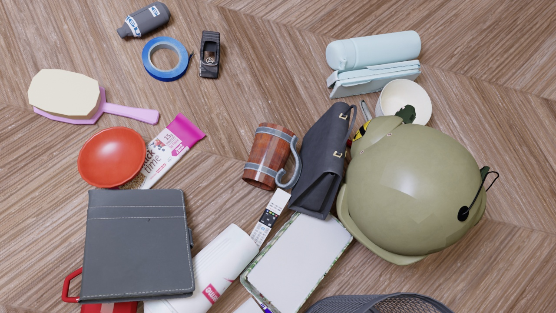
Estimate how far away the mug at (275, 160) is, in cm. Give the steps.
Edge pixels: (269, 123), (269, 190)
True size ≈ 12.7 cm
Apparent size = 190 − 123 = 67 px
Focal length ≈ 400 px
Depth = focal length × true size / apparent size = 400 × 12.7 / 67 = 75.8 cm
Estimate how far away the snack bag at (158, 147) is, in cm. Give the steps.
Edge pixels: (122, 189), (191, 121)
True size ≈ 18.3 cm
Apparent size = √((191 − 122)² + (189 − 121)²) = 97 px
Depth = focal length × true size / apparent size = 400 × 18.3 / 97 = 75.5 cm
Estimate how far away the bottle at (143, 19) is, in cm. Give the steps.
Edge pixels: (118, 34), (168, 8)
True size ≈ 11.4 cm
Apparent size = √((168 − 118)² + (34 − 8)²) = 56 px
Depth = focal length × true size / apparent size = 400 × 11.4 / 56 = 81.4 cm
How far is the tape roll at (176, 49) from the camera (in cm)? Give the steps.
Edge pixels: (141, 56), (192, 56)
True size ≈ 10.3 cm
Apparent size = 192 − 141 = 51 px
Depth = focal length × true size / apparent size = 400 × 10.3 / 51 = 80.8 cm
